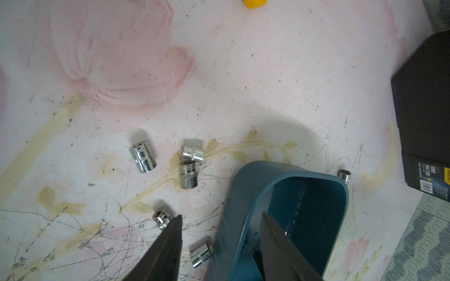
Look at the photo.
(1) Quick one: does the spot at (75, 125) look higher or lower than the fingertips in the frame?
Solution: higher
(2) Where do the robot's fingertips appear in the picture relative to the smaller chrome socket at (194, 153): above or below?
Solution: below
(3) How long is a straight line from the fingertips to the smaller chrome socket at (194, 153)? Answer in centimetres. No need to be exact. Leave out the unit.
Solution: 9
